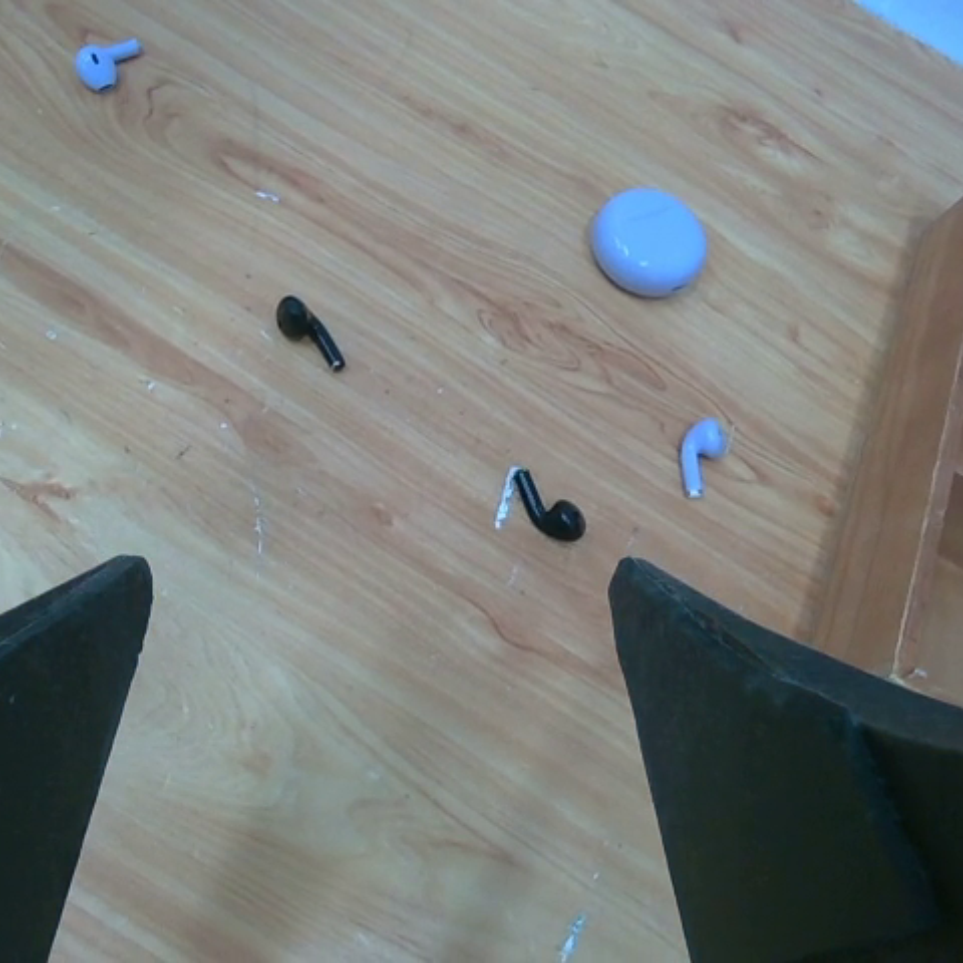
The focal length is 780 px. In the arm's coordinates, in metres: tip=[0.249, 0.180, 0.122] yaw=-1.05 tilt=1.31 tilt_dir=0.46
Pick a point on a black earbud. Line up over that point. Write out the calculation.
Black earbud: pixel (293, 319)
Going straight down, the gripper lands at: (317, 683)
Offset right in the image ≈ -0.018 m
Offset up in the image ≈ 0.128 m
Image right, in the arm's axes = (cos(yaw), sin(yaw)) = (cos(-1.05), sin(-1.05)) = (0.498, -0.867)
Image up, in the arm's axes = (-sin(yaw), cos(yaw)) = (0.867, 0.498)
Move = offset right × image right + offset up × image up = -0.018 × (0.498, -0.867) + 0.128 × (0.867, 0.498) = (0.102, 0.079) m
Target = tip + move = (0.249, 0.180) + (0.102, 0.079) = (0.351, 0.259) m
Distance to move = √(0.102² + 0.079²) = 0.129 m
Already lined up (within 0.02 m)? 0.129 ≥ 0.02, so no
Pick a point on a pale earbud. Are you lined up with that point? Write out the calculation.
Pale earbud: pixel (705, 440)
Going straight down, the gripper lands at: (317, 683)
Offset right in the image ≈ 0.144 m
Offset up in the image ≈ 0.096 m
Image right, in the arm's axes = (cos(yaw), sin(yaw)) = (cos(-1.05), sin(-1.05)) = (0.498, -0.867)
Image up, in the arm's axes = (-sin(yaw), cos(yaw)) = (0.867, 0.498)
Move = offset right × image right + offset up × image up = 0.144 × (0.498, -0.867) + 0.096 × (0.867, 0.498) = (0.155, -0.077) m
Target = tip + move = (0.249, 0.180) + (0.155, -0.077) = (0.404, 0.103) m
Distance to move = √(0.155² + (-0.077)²) = 0.173 m
Lined up (within 0.02 m)? 0.173 ≥ 0.02, so no
